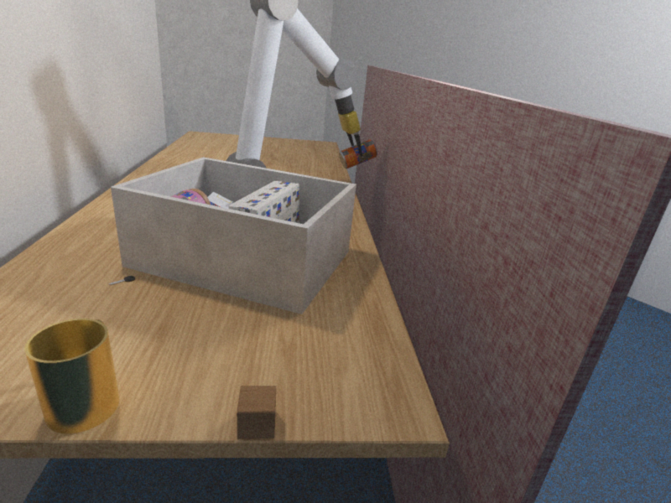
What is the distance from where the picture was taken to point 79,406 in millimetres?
487

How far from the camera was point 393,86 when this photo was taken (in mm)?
1506

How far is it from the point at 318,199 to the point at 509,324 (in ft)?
1.696

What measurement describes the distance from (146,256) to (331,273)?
37.7 cm

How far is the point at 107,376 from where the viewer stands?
508 mm

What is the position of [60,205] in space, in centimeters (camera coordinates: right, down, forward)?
(-81.2, -13.5, 124.2)

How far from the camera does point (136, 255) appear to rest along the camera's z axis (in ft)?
2.755

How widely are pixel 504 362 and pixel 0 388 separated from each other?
0.707 meters

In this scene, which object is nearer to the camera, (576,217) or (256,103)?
(576,217)

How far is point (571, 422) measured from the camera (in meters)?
1.560

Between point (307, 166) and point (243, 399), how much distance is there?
4.402 ft

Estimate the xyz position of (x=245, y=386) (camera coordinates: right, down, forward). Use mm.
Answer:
(-114, 171, 530)

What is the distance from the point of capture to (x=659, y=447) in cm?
149.3

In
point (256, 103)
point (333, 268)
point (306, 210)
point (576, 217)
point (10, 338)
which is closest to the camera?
point (576, 217)

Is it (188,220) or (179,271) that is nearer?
(188,220)

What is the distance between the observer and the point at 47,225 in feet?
3.867

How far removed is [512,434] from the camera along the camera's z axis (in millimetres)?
617
